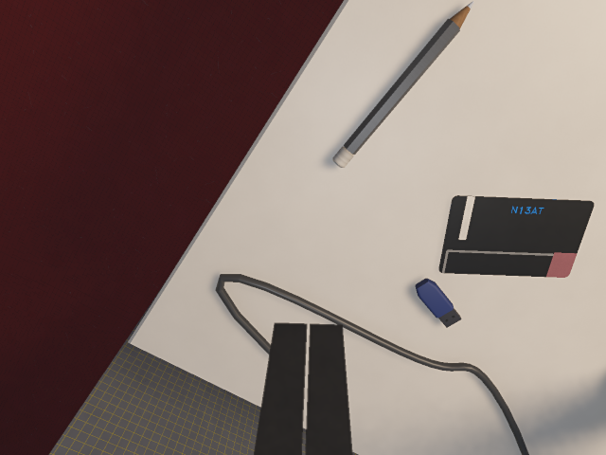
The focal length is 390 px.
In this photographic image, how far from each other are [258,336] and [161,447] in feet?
1.493

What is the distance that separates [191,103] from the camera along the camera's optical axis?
1017mm

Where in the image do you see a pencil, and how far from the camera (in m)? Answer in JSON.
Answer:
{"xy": [401, 86], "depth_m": 0.199}

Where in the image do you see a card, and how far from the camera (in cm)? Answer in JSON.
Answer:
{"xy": [513, 236], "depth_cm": 23.8}

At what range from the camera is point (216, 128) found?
104.0 centimetres

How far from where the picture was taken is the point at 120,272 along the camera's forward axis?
124.8cm

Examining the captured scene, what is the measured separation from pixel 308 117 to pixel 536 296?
0.193 meters

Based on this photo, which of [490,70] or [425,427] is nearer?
[490,70]

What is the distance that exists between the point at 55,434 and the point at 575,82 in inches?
78.14

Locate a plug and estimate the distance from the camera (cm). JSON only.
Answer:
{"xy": [436, 301], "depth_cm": 25.4}

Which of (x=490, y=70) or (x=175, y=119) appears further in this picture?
(x=175, y=119)

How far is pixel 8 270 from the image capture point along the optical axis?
1267 mm

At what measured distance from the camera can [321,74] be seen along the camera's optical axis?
206 mm

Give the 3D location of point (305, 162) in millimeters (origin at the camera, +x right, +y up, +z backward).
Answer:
(2, 38, -227)

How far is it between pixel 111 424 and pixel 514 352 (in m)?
0.572

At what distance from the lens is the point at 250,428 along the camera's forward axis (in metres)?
0.718

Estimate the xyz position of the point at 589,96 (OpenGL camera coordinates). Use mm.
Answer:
(154, 71, -202)

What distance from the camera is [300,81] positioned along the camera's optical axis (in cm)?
20.8

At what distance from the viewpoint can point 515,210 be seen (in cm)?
23.1
